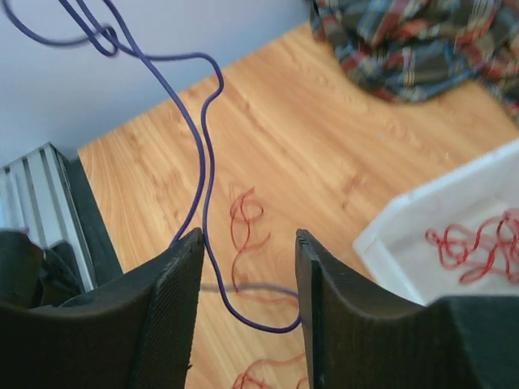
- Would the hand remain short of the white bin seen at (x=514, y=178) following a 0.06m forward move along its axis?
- yes
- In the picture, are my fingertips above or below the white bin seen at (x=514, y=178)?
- below
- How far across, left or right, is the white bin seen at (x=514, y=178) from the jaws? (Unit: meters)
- right: 0.248m
